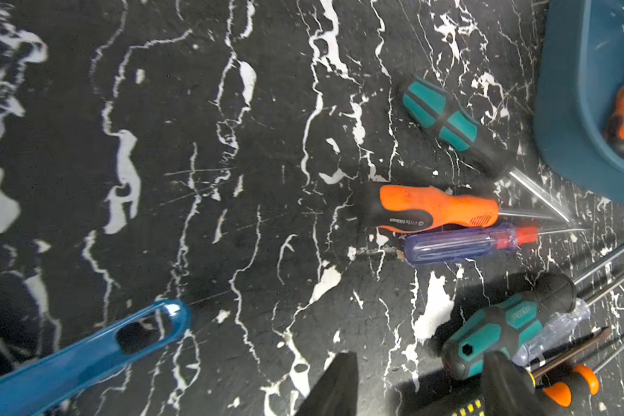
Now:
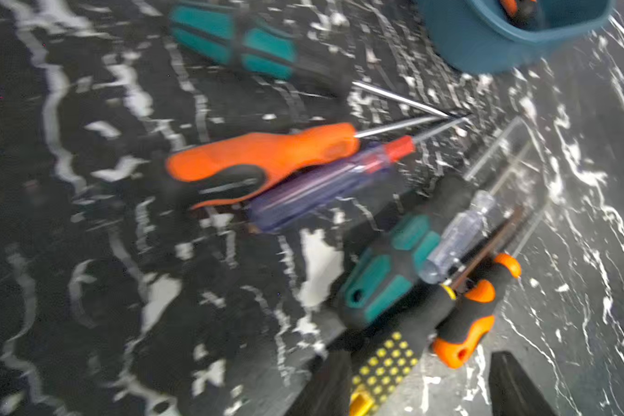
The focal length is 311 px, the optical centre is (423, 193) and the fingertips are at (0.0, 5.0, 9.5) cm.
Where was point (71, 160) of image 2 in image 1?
[307, 160]
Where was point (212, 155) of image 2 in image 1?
[407, 196]
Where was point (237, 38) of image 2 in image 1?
[445, 114]
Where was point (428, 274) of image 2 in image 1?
[520, 356]
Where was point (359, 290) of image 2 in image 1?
[469, 346]
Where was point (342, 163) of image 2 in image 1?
[480, 232]
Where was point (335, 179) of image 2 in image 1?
[472, 243]
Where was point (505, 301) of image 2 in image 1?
[573, 412]
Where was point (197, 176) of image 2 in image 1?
[394, 207]
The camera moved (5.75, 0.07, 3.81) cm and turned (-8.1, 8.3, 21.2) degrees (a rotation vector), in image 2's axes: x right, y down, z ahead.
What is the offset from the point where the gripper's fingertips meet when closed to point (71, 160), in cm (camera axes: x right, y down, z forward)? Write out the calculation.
Match in image 1: (307, 160)
Lens distortion: small
Corrected for the turn = (307, 160) rotated by (8.1, -8.3, -21.2) degrees = (238, 169)
Disparity in x = 238 − 71 = 167 px
Pixels from centre = 238 − 423 = -185 px
Depth = (focal length × move right − pixels from centre × move ahead) / disparity = (311 × 5.75 − (-185) × 3.81) / 167 = (1788.25 − (-704.85)) / 167 = 2493.1 / 167 = 14.9 cm
Right of the camera ≈ -17.0 cm
Down from the camera ≈ -1.5 cm
From the fingertips = (right, down, depth) − fingertips = (-17.0, -1.5, 14.9) − (0.0, 5.0, 9.5) = (-17.0, -6.5, 5.4) cm
Between the fingers? no
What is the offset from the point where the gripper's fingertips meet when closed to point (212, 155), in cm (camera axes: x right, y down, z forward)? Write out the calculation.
Match in image 1: (407, 196)
Lens distortion: small
Corrected for the turn = (407, 196) rotated by (8.1, -8.3, -21.2) degrees = (356, 167)
Disparity in x = 356 − 212 = 144 px
Pixels from centre = 356 − 423 = -67 px
Depth = (focal length × move right − pixels from centre × move ahead) / disparity = (311 × 5.75 − (-67) × 3.81) / 144 = (1788.25 − (-255.27)) / 144 = 2043.52 / 144 = 14.2 cm
Right of the camera = (x − centre x) × depth / focal length = (212 − 423) × 14.2 / 311 = -9.6 cm
Down from the camera = (y − centre y) × depth / focal length = (155 − 193) × 14.2 / 311 = -1.7 cm
From the fingertips = (right, down, depth) − fingertips = (-9.6, -1.7, 14.2) − (0.0, 5.0, 9.5) = (-9.6, -6.7, 4.7) cm
Between the fingers? no
